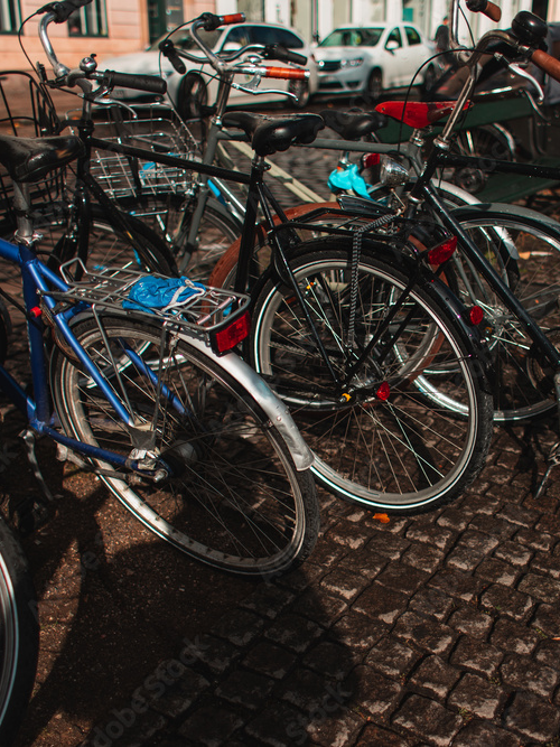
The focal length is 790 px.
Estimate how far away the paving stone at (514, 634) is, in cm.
247.5
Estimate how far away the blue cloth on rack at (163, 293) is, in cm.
233.6
